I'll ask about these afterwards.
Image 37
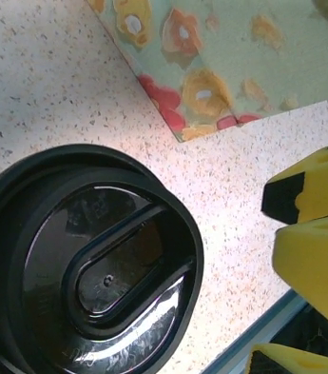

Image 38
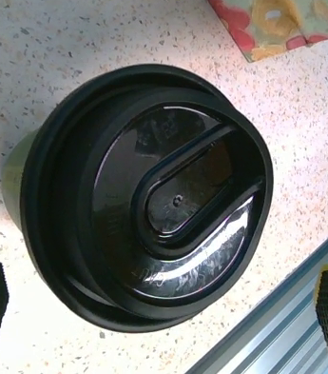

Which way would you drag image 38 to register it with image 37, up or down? Down
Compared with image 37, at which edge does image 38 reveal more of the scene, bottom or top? Bottom
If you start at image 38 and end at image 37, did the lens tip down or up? Up
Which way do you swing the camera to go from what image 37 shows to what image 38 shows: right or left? Left
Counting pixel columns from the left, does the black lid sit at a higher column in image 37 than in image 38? No
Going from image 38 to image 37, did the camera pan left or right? Right
